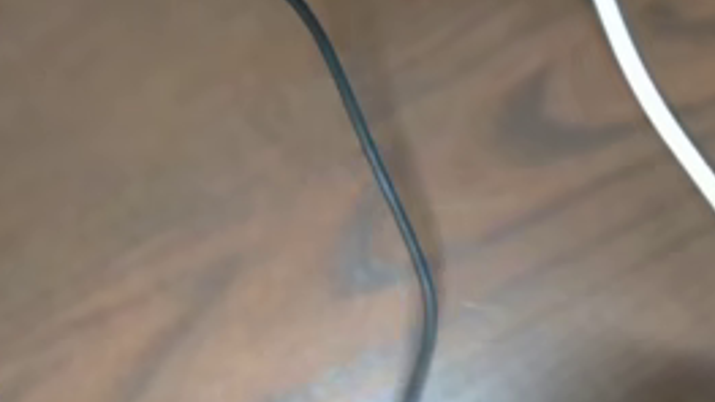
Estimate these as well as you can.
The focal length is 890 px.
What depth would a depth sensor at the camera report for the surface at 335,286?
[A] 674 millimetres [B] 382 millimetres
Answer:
[B]
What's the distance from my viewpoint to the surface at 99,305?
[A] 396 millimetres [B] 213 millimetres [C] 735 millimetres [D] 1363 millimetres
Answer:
[A]
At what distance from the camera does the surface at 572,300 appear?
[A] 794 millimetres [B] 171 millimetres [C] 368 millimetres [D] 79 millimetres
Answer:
[C]
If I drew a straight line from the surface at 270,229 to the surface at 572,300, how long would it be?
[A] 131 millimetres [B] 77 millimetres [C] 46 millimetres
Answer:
[A]
